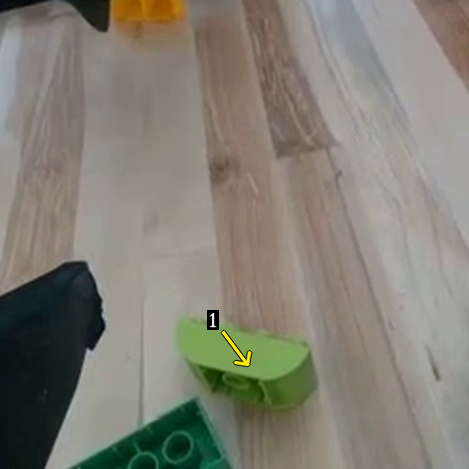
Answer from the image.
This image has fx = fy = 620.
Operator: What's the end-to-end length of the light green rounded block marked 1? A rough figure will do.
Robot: Taking its longest dimension, the light green rounded block marked 1 measures about 0.06 metres.
